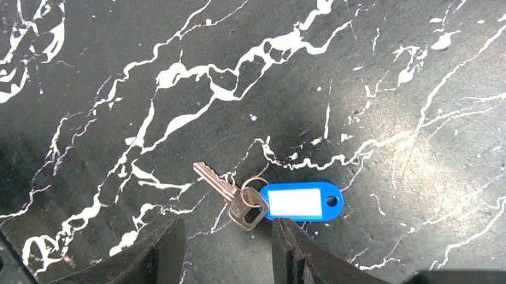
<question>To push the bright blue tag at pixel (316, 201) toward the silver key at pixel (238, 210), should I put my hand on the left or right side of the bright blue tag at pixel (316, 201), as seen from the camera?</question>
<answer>right</answer>
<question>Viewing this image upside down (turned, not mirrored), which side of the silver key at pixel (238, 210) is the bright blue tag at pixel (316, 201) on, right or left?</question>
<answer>left</answer>
